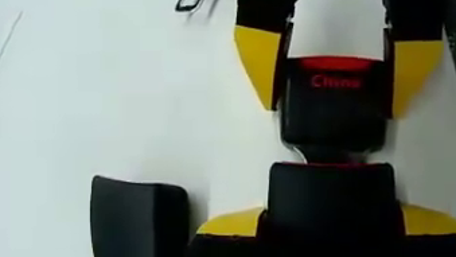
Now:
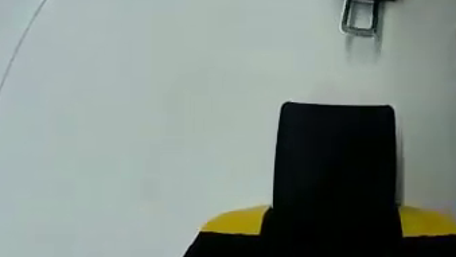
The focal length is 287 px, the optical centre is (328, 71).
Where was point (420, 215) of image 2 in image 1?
on the gripper
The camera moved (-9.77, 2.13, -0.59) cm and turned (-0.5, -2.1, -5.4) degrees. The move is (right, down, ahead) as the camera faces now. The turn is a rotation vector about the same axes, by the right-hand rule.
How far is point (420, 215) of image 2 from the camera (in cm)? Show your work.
Same point in image 1: it moves with the camera, so can't triangulate
Depth: about 9.1 cm
